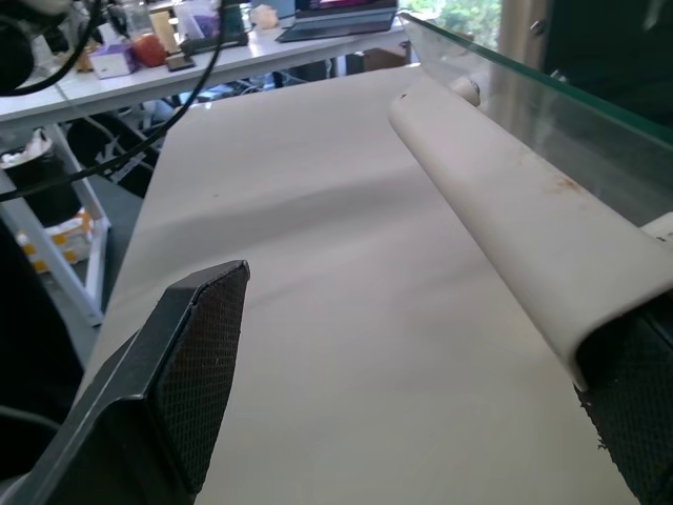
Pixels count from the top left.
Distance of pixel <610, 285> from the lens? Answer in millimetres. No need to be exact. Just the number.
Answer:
65
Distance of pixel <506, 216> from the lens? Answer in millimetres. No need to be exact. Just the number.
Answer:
93
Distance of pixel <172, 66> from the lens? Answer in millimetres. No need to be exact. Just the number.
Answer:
988
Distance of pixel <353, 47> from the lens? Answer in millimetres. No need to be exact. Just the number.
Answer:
1002
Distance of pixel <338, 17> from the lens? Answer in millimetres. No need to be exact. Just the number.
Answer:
1053
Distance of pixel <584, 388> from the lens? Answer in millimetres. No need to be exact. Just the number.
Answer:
74
